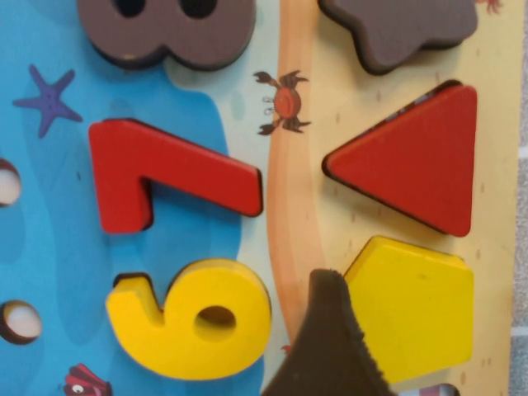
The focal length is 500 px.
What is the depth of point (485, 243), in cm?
12.6
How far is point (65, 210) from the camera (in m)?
0.127
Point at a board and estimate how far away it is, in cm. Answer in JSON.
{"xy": [297, 214], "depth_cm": 12.3}
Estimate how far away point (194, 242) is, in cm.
12.6
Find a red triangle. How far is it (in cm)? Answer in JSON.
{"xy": [412, 161], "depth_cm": 11.5}
